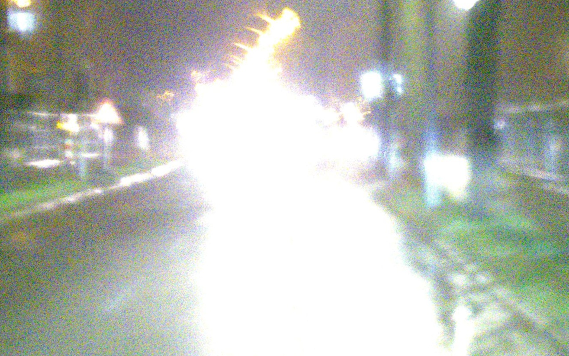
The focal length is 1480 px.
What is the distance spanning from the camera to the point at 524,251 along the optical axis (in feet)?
57.2

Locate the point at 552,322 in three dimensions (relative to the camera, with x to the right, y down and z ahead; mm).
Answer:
(2097, 1126, 11587)

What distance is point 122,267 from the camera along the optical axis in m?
16.9

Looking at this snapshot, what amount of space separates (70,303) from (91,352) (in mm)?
3136

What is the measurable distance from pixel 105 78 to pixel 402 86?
37.4ft

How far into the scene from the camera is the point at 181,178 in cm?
4488

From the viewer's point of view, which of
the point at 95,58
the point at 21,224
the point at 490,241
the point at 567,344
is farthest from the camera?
the point at 95,58

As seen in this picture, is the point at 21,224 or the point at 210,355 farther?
the point at 21,224

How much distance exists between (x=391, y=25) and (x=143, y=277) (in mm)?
35912

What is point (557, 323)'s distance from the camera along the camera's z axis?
11.4m

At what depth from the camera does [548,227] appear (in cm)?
2045

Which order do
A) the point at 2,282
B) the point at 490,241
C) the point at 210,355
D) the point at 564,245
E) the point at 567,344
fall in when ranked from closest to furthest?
1. the point at 210,355
2. the point at 567,344
3. the point at 2,282
4. the point at 564,245
5. the point at 490,241

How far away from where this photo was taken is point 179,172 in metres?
44.7

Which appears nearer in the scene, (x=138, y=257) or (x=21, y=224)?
(x=138, y=257)

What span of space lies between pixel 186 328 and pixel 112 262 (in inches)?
225

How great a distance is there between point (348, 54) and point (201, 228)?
28.5 m

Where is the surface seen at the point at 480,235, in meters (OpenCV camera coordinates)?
(2.60, 0.76, 19.68)

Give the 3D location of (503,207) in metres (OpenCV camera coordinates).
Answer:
(3.13, 0.41, 21.20)

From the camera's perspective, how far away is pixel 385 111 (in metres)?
50.9

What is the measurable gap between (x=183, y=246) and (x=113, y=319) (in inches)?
289

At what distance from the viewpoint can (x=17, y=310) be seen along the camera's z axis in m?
12.6

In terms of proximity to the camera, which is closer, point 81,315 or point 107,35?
point 81,315

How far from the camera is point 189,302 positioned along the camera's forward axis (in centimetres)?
1317
